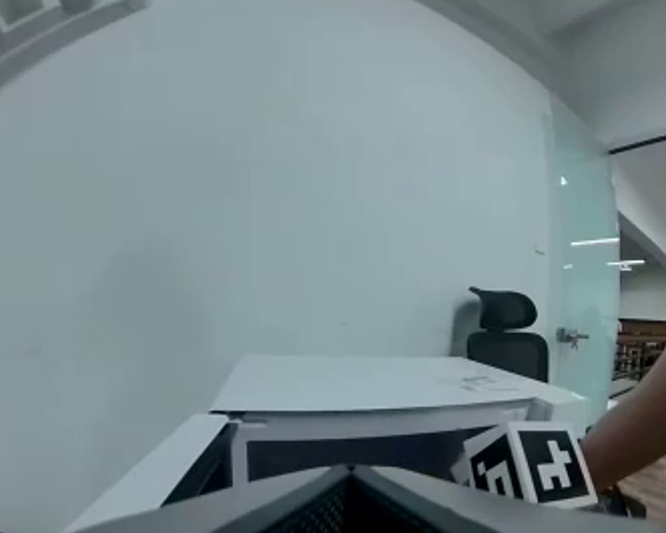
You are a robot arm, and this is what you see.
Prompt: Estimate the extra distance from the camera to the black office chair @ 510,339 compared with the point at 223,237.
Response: ~15.0 centimeters

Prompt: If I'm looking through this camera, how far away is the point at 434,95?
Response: ~117.6 centimeters

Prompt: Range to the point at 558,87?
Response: ~193.8 centimeters

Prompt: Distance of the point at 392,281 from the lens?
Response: ~100.7 centimeters

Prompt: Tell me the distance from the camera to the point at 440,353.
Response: ~104.8 centimeters

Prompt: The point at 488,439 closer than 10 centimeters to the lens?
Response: No

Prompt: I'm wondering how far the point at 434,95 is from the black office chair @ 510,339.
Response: ~103.2 centimeters

